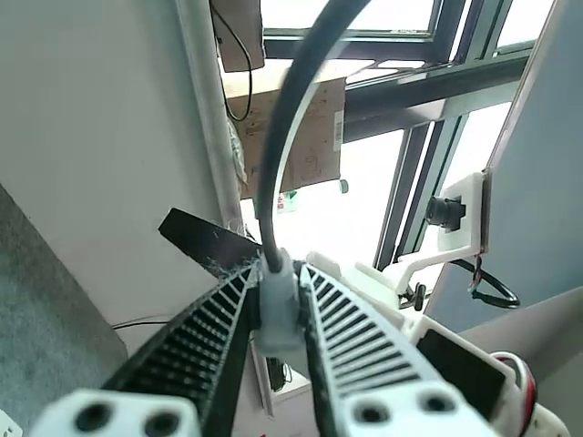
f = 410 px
(1) Estimate how far the point at 112,392 lies from the point at 388,169 in the physical scene. Use centimeters.
Solution: 109.9 centimetres
(2) So how far away from us is the point at 307,303 in this picture in centimeters?
Solution: 11.1 centimetres
(3) how far is the point at 384,116 from the point at 63,158 in real life
Use centimeters.
Solution: 66.7 centimetres
(4) Range to the point at 384,116 in centimeters?
Solution: 92.2 centimetres
(5) Give me the depth of the point at 92,132. Use centimeters.
Solution: 46.6 centimetres
(6) Judge whether the point at 388,169 lies more than 40 centimetres away from the camera. (Y/N)
Solution: Y
